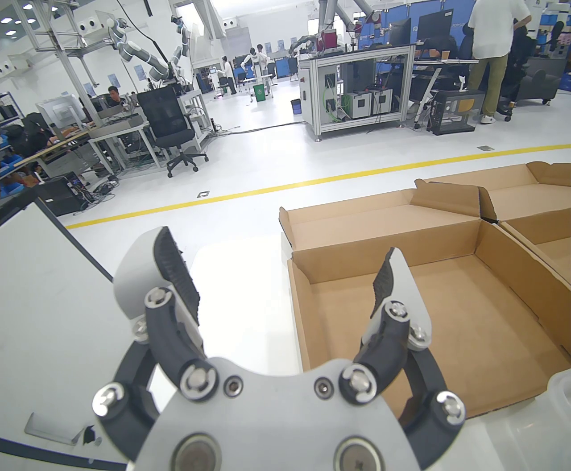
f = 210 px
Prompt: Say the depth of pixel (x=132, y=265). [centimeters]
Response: Roughly 8.6 centimeters.

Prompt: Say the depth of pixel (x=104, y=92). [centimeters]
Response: Roughly 390.2 centimeters.

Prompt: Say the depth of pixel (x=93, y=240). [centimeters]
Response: Roughly 212.4 centimeters.

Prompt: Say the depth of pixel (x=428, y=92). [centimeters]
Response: Roughly 258.0 centimeters.

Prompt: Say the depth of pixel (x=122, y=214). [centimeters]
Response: Roughly 242.6 centimeters.

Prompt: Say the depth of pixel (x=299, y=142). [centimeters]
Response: Roughly 307.3 centimeters.

